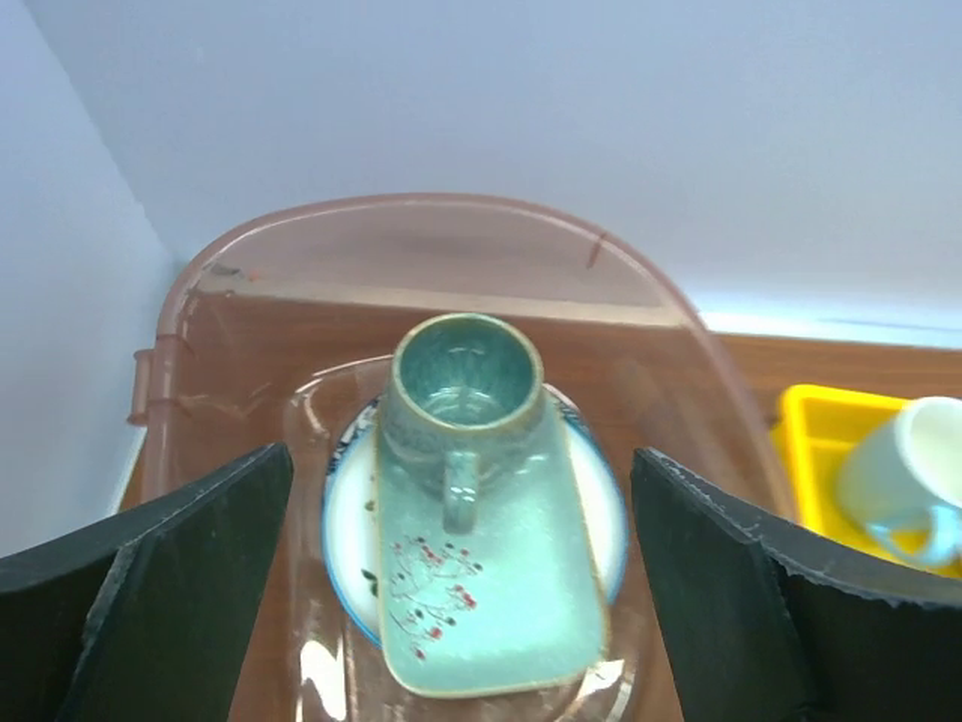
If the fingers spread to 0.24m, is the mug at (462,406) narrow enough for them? Yes.
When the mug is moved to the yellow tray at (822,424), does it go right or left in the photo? right
